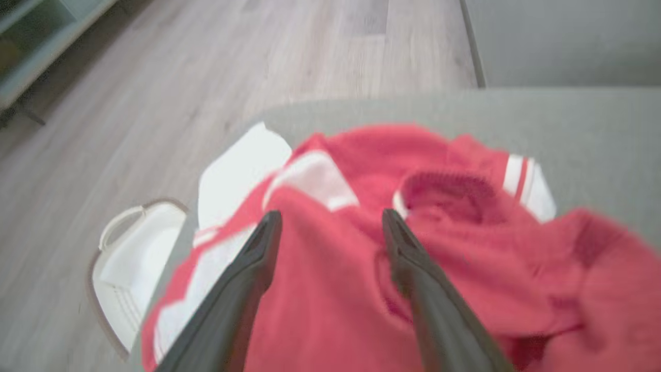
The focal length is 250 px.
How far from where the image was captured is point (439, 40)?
2.878 ft

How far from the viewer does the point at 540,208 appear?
0.170 m

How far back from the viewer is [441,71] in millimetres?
801

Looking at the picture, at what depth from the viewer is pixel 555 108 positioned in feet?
0.734

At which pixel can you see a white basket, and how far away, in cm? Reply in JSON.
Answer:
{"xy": [128, 258], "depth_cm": 52.8}

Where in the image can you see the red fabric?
[465,258]

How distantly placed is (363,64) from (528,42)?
0.543m

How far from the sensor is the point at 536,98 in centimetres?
23.8

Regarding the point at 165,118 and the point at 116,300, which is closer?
the point at 116,300

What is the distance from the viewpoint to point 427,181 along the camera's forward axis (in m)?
0.152

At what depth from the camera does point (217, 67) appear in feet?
3.377

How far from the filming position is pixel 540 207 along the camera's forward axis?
0.171 m

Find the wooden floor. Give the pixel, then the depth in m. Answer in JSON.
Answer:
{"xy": [258, 62], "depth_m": 0.994}

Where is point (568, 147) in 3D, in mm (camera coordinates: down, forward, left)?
(-40, 195, -191)

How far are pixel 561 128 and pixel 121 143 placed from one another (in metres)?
1.216

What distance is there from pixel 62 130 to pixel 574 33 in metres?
1.669

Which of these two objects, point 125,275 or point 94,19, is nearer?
point 125,275

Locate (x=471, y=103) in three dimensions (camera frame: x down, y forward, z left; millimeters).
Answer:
(-94, 249, -141)

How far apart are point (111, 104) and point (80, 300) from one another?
33.01 inches

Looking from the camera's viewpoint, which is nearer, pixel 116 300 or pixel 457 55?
pixel 116 300
